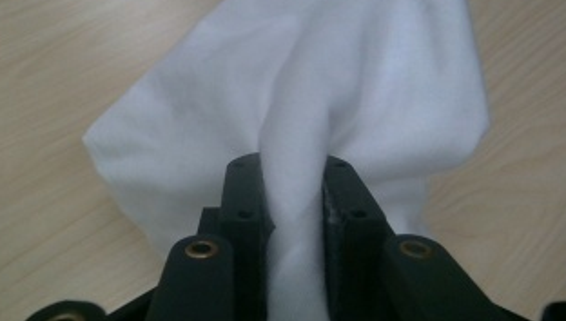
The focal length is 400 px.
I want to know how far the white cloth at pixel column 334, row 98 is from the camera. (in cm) Its depth is about 10.2cm.
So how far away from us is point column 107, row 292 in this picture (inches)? The depth is 7.1in.
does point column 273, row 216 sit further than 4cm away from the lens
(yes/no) Yes.
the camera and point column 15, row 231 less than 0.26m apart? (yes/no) Yes.
